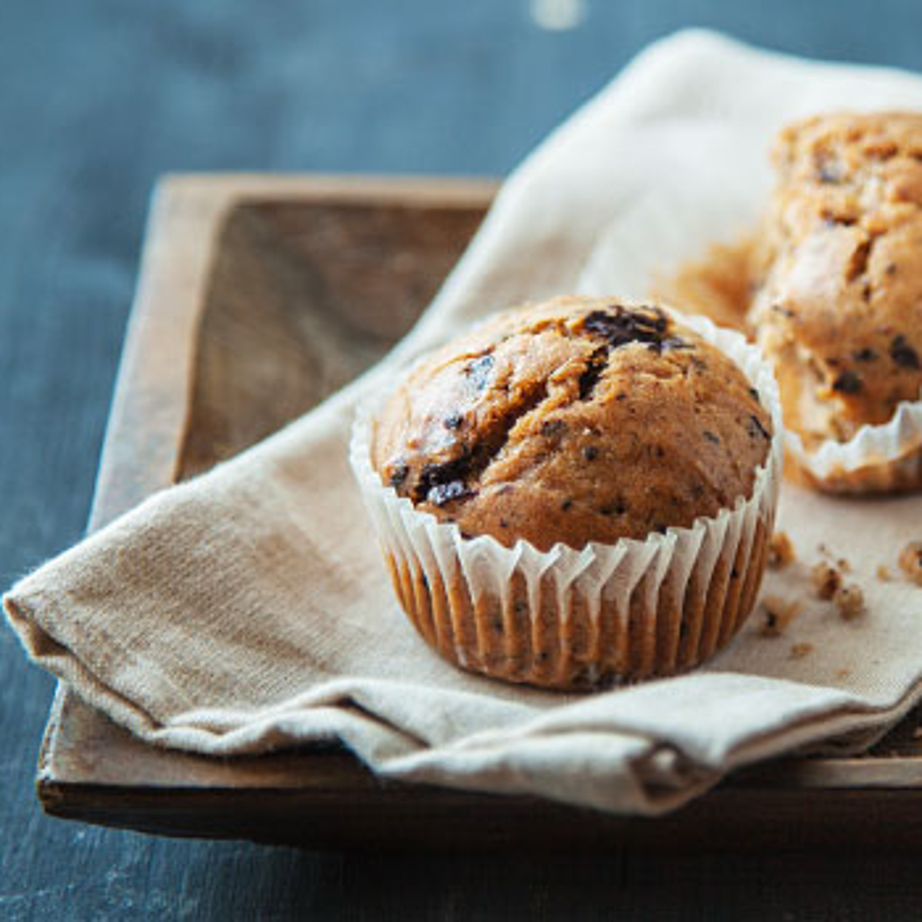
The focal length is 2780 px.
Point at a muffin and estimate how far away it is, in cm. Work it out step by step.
Location: (578, 493)
Opposite edges: (378, 525), (778, 451)
Apparent size = √((778 - 378)² + (525 - 451)²) = 407 px
Actual size ≈ 6.9 cm
Depth = focal length × actual size / apparent size = 2780 × 6.9 / 407 = 47.1 cm
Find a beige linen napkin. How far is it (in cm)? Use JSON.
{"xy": [320, 594], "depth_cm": 49.4}
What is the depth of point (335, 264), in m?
0.60
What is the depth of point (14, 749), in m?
0.51
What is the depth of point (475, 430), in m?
0.46
